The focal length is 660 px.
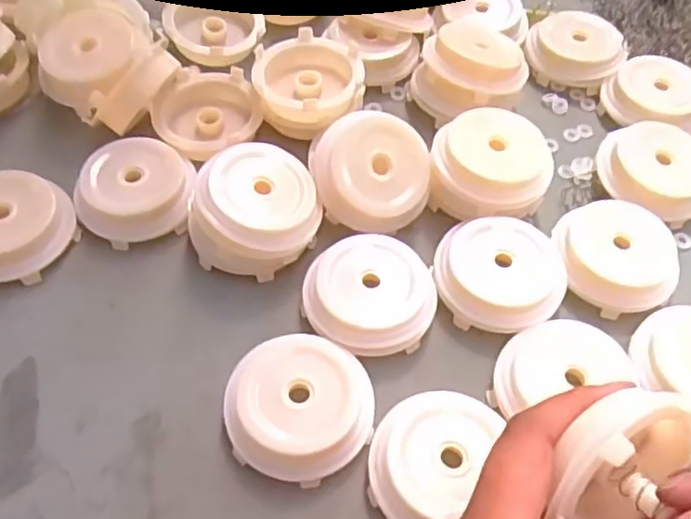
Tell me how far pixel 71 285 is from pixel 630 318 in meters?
0.26

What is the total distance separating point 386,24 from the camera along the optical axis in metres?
0.38

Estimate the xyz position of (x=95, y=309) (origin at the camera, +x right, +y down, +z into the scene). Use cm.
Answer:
(-11.3, 2.2, 29.5)

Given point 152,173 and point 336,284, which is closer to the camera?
point 336,284

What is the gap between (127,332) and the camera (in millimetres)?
291

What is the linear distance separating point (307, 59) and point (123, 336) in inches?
6.83

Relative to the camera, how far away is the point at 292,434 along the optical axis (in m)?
0.24

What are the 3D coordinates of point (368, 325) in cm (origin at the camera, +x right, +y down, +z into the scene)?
(1.0, 2.8, 27.6)

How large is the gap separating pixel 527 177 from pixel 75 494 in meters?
0.24

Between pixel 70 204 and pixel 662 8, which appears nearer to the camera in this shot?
pixel 70 204

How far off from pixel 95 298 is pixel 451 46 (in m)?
0.22

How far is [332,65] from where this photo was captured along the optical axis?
357mm

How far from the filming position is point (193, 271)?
0.31 metres

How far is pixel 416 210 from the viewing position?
0.32m

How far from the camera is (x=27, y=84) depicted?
1.177 ft

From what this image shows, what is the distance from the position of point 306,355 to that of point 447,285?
0.07 metres

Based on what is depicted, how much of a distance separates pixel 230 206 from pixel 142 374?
81 mm

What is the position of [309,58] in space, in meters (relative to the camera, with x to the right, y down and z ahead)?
(-0.019, -0.108, 0.354)

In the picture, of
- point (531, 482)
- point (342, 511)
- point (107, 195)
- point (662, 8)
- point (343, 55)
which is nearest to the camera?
point (531, 482)

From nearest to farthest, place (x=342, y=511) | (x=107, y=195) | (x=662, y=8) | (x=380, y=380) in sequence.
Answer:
(x=342, y=511) → (x=380, y=380) → (x=107, y=195) → (x=662, y=8)

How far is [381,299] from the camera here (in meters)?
0.28

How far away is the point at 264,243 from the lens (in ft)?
0.94

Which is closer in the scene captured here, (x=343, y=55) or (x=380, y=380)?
(x=380, y=380)
